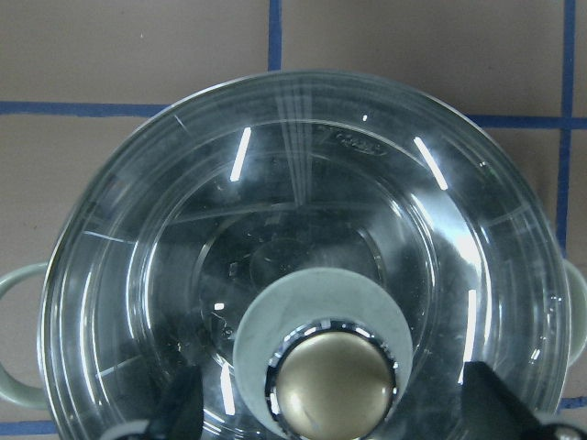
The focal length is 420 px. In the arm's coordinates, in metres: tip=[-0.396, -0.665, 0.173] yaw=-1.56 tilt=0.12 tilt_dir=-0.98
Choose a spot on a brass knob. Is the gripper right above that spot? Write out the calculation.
Brass knob: at (335, 384)
Where the gripper would land: (328, 373)
Offset right in the picture ≈ -0.002 m
Offset up in the picture ≈ 0.005 m (measured in the arm's xy plane; from this camera angle, the point appears below the landing spot)
Picture right, in the arm's axes = (cos(yaw), sin(yaw)) = (cos(-1.56), sin(-1.56)) = (0.011, -1.000)
Picture up, in the arm's axes = (-sin(yaw), cos(yaw)) = (1.000, 0.011)
Move = offset right × picture right + offset up × picture up = -0.002 × (0.011, -1.000) + 0.005 × (1.000, 0.011) = (0.005, 0.002) m
New position = tip + move = (-0.396, -0.665) + (0.005, 0.002) = (-0.391, -0.663) m
Length of the move = √(0.005² + 0.002²) = 0.005 m
Lined up (within 0.02 m)? 0.005 < 0.02, so yes
